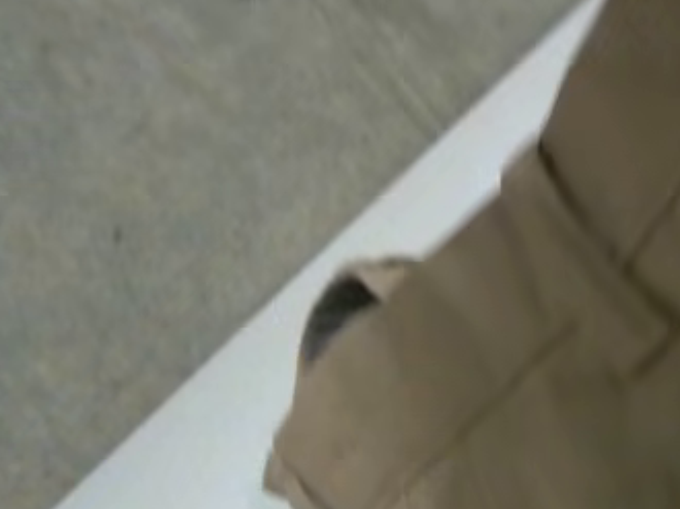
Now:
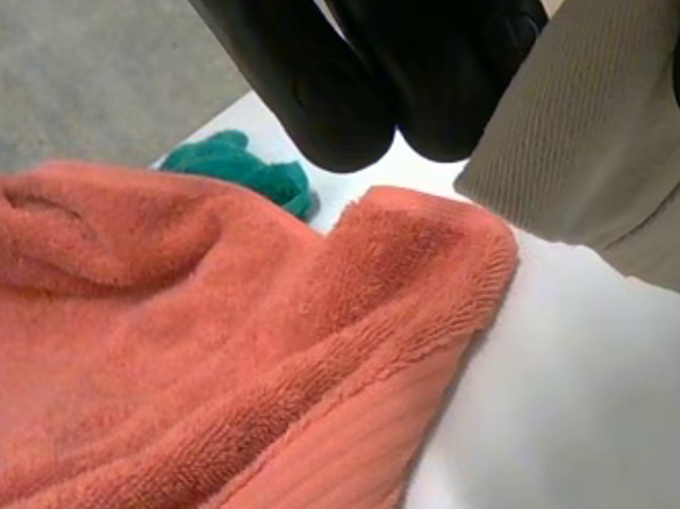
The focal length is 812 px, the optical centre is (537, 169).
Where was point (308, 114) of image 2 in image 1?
moved
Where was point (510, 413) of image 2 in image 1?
out of view
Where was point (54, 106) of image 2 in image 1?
out of view
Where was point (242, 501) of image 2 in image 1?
out of view
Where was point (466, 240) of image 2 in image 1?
out of view
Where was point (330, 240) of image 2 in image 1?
out of view
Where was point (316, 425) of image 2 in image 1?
out of view
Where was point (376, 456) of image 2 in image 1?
out of view
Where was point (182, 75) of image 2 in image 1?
out of view
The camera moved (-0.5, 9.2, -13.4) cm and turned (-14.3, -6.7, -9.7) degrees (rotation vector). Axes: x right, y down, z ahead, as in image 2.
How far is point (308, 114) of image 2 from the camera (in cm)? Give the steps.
Match in image 1: it moved, so can't triangulate
Depth: about 12.0 cm
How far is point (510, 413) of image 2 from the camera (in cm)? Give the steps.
Match in image 1: out of view, so can't triangulate
Depth: about 24.0 cm
